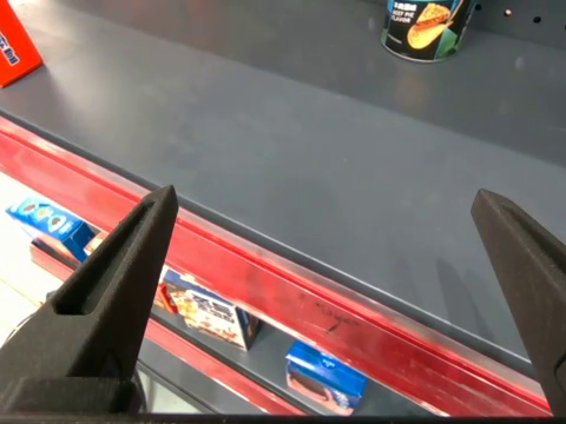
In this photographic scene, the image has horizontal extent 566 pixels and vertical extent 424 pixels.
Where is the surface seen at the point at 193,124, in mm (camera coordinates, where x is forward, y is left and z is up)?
(297, 67, 67)

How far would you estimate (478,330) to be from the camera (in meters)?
0.214

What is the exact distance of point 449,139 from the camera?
0.298 meters

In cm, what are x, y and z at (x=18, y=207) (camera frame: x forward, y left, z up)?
(58.3, 38.7, 0.6)

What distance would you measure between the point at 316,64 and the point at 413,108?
9.4cm

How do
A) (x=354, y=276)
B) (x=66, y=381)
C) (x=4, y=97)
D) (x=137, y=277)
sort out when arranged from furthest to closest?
(x=4, y=97) → (x=354, y=276) → (x=137, y=277) → (x=66, y=381)

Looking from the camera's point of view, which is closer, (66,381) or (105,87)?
(66,381)

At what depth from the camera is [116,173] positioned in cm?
27.7

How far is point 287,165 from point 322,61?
12.4 centimetres

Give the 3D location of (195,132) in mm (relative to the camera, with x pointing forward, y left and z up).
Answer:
(293, 65, 60)

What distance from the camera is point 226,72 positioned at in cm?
33.0

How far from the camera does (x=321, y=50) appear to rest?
1.155ft

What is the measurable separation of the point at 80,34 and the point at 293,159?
23.9 centimetres

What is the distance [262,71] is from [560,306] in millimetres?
300

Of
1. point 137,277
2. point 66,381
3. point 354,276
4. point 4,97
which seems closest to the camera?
point 66,381

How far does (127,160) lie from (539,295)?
0.260m

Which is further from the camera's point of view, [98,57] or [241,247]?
[98,57]

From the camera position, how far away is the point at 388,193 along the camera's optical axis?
269mm

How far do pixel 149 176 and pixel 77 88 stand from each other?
11.5 centimetres

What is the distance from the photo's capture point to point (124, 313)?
87mm

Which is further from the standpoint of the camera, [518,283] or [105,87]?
[105,87]

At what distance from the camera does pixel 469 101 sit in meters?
0.320

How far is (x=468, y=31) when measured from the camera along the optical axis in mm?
377
